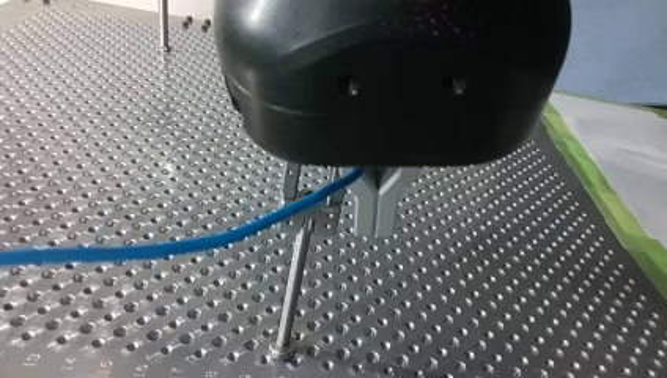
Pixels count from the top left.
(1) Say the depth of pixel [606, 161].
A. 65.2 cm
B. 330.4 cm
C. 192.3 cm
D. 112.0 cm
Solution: A
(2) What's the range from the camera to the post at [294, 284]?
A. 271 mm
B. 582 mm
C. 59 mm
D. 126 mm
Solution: A
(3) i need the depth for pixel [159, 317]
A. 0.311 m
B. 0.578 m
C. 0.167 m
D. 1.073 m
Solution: A
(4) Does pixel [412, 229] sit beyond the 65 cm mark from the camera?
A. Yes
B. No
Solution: B
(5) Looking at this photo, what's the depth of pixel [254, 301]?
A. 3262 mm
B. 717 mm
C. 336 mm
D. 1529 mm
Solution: C
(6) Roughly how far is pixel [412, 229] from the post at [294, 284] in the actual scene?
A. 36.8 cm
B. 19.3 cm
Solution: B
